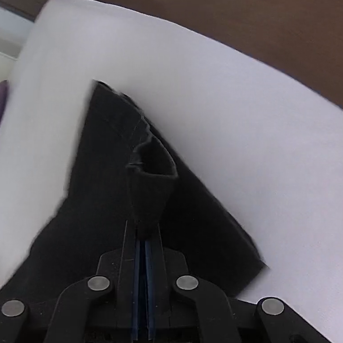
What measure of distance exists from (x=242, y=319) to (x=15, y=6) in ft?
11.790

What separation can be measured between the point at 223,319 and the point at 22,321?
5.5 centimetres

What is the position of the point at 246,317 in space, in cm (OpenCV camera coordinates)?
(2.3, 4.3, 7.2)

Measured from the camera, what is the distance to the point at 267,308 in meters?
0.071

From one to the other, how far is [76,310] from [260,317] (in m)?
0.051

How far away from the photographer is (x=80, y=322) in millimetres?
62

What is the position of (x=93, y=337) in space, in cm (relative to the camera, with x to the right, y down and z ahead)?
(-2.1, 4.8, 6.7)

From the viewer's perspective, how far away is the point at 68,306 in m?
0.067

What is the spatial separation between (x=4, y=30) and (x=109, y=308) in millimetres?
3514

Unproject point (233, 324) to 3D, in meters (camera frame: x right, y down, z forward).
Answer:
(0.017, 0.041, 0.064)

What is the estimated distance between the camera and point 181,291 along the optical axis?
78mm

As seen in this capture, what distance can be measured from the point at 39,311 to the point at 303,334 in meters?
0.076

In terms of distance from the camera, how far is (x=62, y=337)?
0.055 m

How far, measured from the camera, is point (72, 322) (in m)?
0.061

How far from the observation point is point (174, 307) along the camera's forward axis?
75 mm

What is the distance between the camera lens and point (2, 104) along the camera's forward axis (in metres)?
1.144

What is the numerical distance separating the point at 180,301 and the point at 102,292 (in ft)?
0.078

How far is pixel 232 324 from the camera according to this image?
0.210 feet
